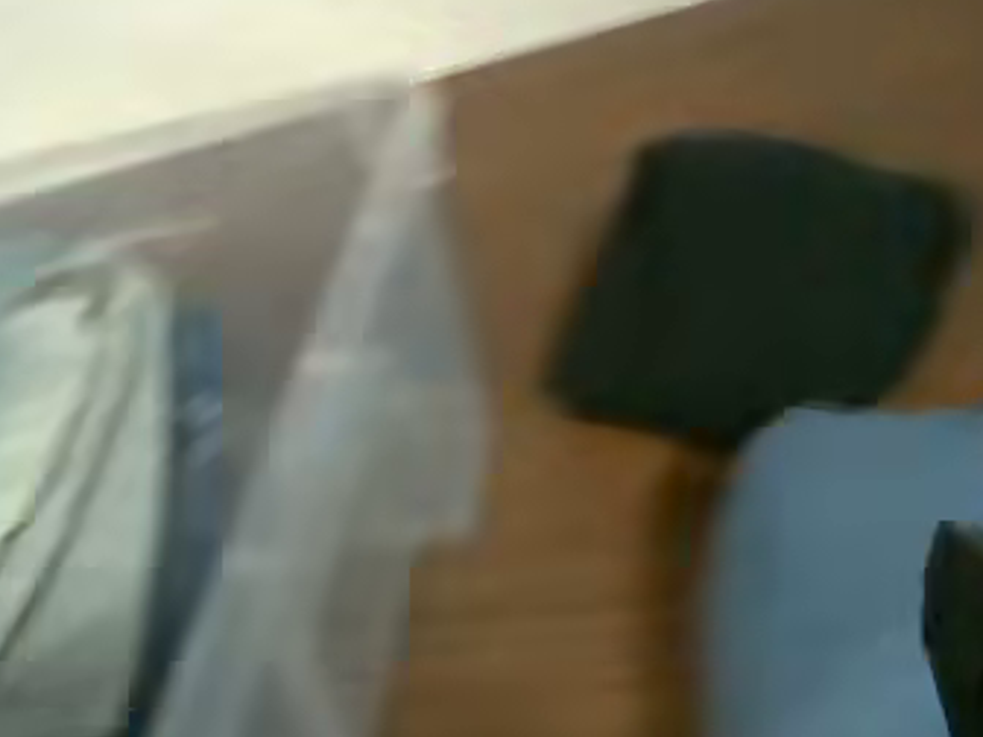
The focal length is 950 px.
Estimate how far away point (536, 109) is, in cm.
54.9
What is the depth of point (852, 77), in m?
0.474
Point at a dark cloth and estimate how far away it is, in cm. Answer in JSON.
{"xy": [782, 250], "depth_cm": 30.9}
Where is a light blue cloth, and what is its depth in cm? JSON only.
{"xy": [823, 703], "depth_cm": 19.5}
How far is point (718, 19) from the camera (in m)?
0.568
